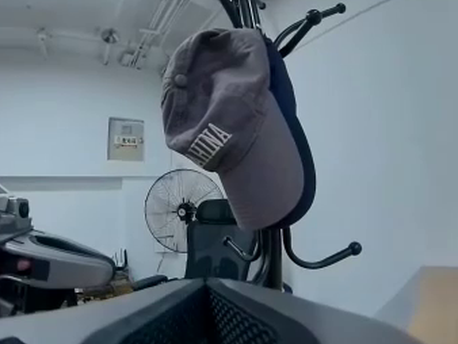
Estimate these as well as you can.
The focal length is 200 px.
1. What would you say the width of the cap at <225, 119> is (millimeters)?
133 millimeters.
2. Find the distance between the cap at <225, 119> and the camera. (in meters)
0.21 meters.
